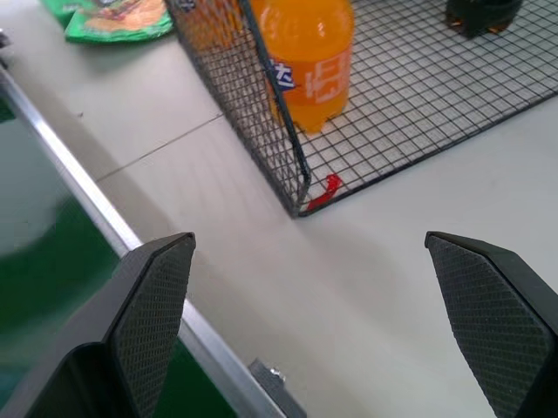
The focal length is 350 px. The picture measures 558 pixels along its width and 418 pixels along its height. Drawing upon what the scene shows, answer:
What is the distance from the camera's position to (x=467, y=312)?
3.25 inches

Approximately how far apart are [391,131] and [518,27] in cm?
18.6

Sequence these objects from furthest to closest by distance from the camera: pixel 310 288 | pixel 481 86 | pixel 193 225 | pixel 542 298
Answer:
pixel 481 86 > pixel 193 225 > pixel 310 288 > pixel 542 298

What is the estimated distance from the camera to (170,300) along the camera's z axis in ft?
0.279

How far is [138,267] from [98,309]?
0.044 feet

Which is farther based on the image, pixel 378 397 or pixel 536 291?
pixel 378 397

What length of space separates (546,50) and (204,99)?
11.72 inches

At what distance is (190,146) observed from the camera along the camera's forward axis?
0.272 metres

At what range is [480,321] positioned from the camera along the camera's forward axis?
0.251 feet

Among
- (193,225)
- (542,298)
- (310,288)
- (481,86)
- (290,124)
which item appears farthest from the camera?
(481,86)

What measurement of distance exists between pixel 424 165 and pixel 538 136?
86mm

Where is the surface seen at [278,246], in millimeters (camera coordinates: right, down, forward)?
(1, 21, 215)

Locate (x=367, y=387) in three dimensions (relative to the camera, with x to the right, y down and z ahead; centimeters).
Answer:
(4.4, 8.6, 16.8)

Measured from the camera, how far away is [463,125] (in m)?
0.252

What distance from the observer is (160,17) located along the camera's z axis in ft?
1.166

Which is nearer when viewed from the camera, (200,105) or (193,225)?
(193,225)

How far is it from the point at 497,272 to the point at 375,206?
0.499 ft

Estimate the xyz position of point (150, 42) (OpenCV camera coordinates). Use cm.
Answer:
(-13.3, -18.1, 35.7)

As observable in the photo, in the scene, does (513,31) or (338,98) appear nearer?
(338,98)

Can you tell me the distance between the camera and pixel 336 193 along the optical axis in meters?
0.232

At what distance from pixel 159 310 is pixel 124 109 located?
0.277 m

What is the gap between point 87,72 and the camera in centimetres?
33.8

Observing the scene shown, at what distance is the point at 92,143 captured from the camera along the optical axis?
0.286 metres
